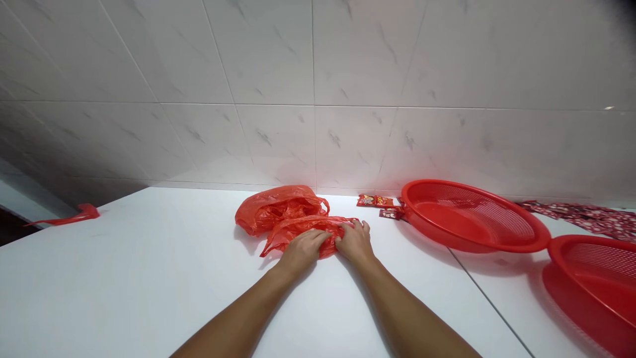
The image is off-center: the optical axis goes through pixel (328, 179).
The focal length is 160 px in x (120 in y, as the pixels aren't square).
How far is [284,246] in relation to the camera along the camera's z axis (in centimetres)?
39.1

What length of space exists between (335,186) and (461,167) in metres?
0.506

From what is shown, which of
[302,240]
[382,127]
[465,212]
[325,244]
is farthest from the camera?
[465,212]

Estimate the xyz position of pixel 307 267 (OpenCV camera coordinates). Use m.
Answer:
(-0.045, 0.252, 0.338)

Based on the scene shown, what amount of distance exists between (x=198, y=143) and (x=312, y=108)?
477 mm

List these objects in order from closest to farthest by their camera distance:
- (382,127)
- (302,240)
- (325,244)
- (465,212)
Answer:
(302,240) → (325,244) → (382,127) → (465,212)

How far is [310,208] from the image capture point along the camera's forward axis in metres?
0.560

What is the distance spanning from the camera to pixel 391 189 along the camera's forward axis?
0.688m

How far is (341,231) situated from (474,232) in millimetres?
429

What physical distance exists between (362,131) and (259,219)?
1.558ft

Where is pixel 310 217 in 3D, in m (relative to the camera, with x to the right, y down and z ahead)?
(-0.053, 0.159, 0.479)

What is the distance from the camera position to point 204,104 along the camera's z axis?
0.494 m

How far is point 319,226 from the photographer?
1.556 ft

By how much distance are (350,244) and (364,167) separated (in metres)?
0.369

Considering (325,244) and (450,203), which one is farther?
(450,203)

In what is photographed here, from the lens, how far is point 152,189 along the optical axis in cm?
143.4

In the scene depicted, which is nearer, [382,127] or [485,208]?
[382,127]

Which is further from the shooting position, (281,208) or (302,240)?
(281,208)

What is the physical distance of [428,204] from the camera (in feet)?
2.080

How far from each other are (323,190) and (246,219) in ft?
1.162

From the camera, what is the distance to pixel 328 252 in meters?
0.410

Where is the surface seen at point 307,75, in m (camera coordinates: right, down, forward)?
(-0.056, -0.375, 0.430)

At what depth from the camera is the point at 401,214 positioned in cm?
58.6
